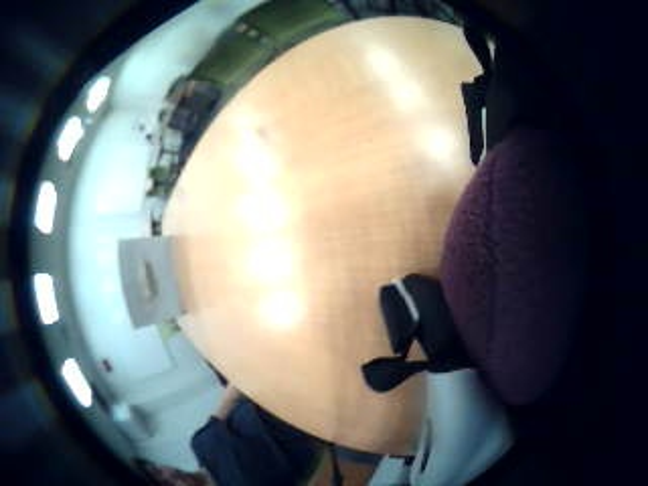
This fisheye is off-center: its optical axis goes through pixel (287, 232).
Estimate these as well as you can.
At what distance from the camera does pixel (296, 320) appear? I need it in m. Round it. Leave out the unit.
0.11
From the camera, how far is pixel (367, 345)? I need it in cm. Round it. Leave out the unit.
8
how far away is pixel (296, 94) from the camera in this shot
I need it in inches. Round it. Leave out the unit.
4
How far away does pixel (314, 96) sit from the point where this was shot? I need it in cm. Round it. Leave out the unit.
9
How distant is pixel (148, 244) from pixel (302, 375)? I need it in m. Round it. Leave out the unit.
0.45
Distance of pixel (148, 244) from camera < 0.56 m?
Yes
